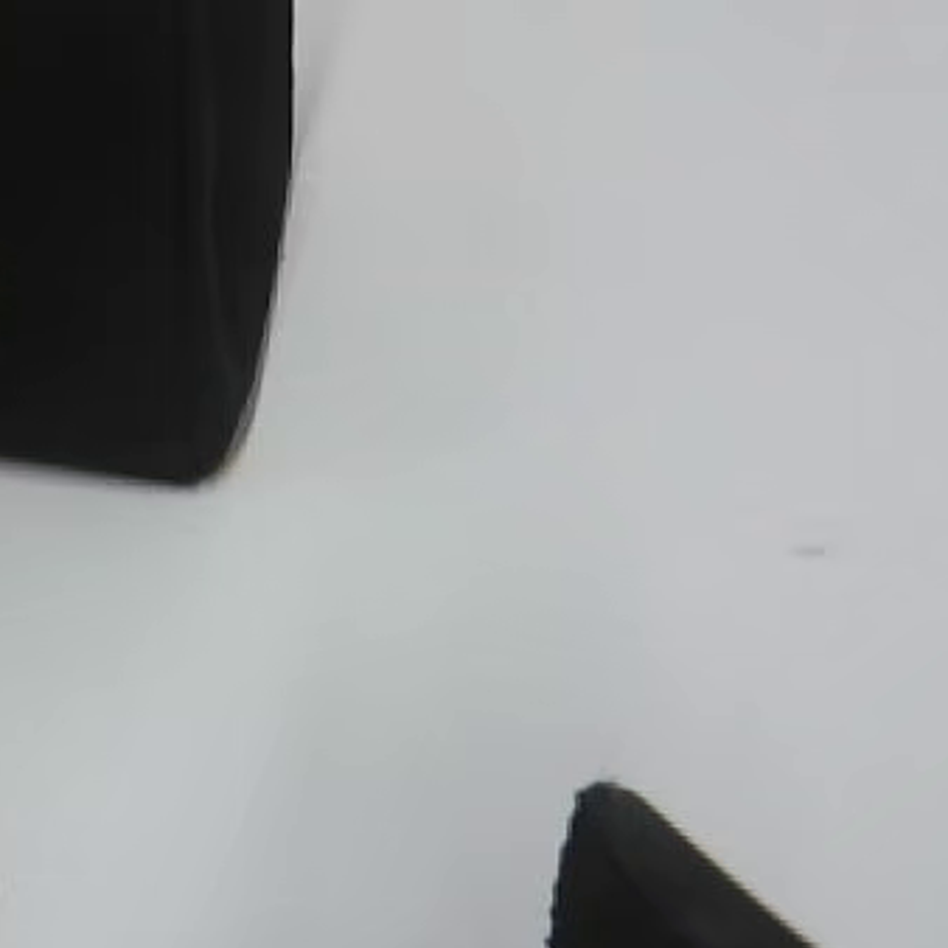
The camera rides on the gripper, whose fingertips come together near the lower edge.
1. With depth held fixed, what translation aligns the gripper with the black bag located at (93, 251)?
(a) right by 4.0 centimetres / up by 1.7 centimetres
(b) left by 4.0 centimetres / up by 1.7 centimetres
(b)
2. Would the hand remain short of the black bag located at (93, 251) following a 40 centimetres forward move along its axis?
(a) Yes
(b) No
(b)
